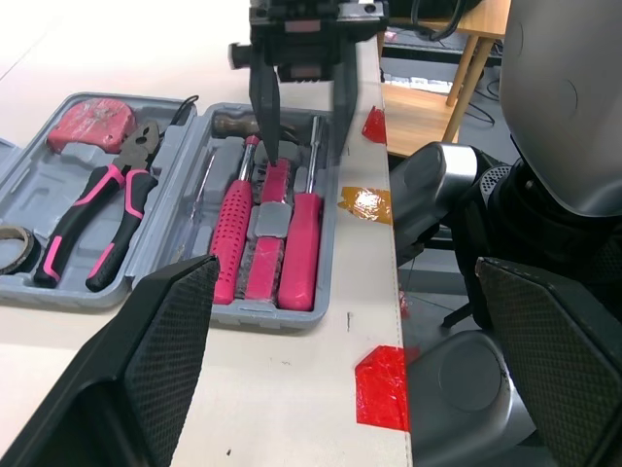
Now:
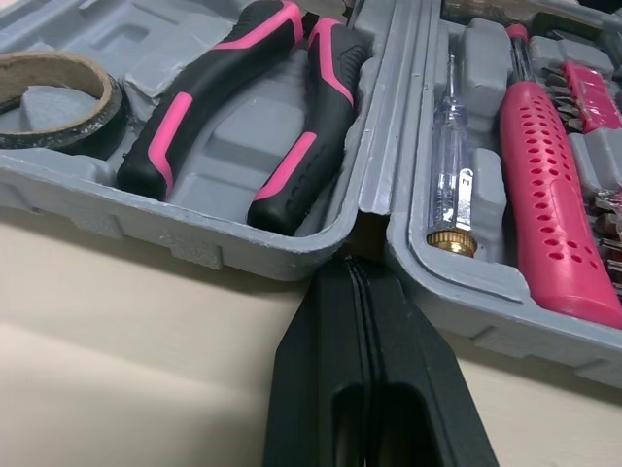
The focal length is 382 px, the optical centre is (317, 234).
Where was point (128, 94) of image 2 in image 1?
[37, 238]
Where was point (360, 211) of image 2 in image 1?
[124, 276]
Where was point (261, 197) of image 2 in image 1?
[88, 278]
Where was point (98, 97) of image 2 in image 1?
[24, 242]
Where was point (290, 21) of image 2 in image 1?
[112, 178]
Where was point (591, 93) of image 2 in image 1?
[272, 180]
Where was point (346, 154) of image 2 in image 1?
[129, 248]
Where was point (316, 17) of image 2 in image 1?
[129, 167]
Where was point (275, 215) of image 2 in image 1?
[94, 284]
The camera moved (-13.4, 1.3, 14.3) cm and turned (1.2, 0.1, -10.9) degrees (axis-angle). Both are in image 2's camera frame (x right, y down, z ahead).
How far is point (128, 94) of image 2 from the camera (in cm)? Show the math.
Same point in image 1: (37, 238)
Lens distortion: too large to triangulate
Depth ≈ 11.3 cm
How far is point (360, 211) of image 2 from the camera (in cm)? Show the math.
Same point in image 1: (124, 276)
Lens distortion: small
Corrected for the turn = (124, 276) rotated by (-1.2, -0.1, 10.9) degrees = (118, 247)
Disparity in x = 118 - 360 = -242 px
Pixels from centre = 118 - 317 = -199 px
Depth = (focal length × move right - pixels from centre × move ahead) / disparity = (382 × (-13.4) - (-199) × 14.3) / (-242) = (-5118.8 - (-2845.7)) / (-242) = -2273.1 / (-242) = 9.4 cm
